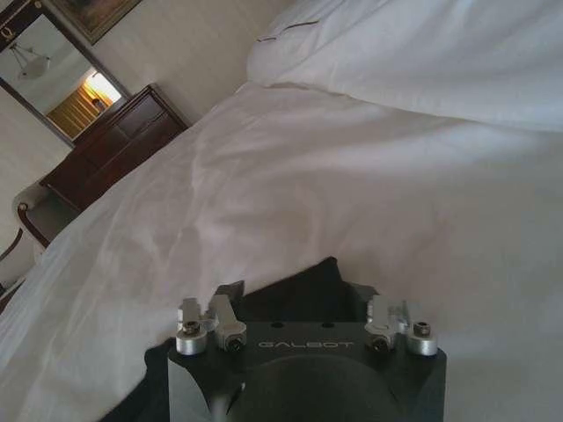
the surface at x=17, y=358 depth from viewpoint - 54 centimetres
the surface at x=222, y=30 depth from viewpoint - 303 centimetres
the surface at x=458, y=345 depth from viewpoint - 15 centimetres
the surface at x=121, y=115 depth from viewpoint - 267 centimetres
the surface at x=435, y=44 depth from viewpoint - 30 centimetres
